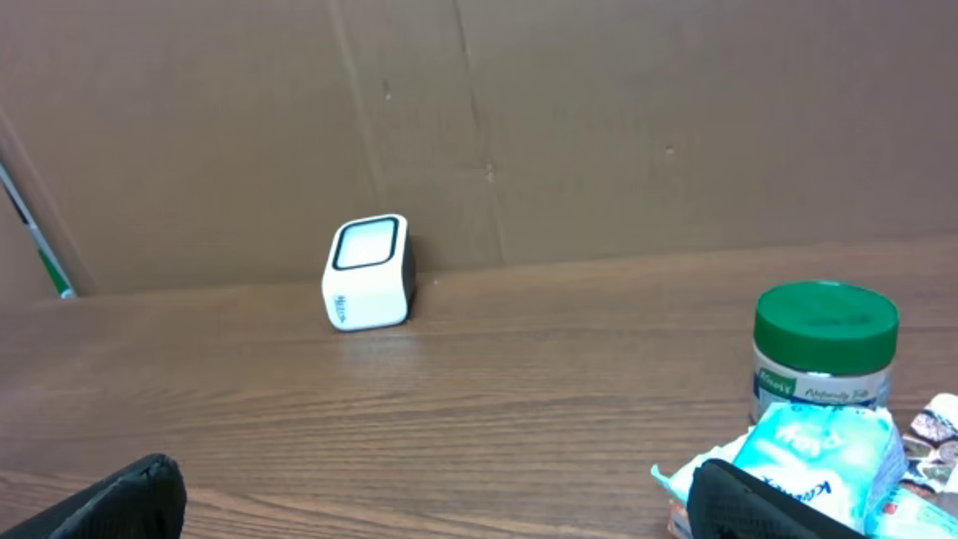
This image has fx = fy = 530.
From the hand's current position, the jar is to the right.
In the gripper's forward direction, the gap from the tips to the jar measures 17.9 cm.
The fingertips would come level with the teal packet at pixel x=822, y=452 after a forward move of 9.6 cm.
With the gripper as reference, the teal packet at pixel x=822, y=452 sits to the right.
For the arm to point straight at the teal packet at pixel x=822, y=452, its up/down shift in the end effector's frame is 7.8 cm down.
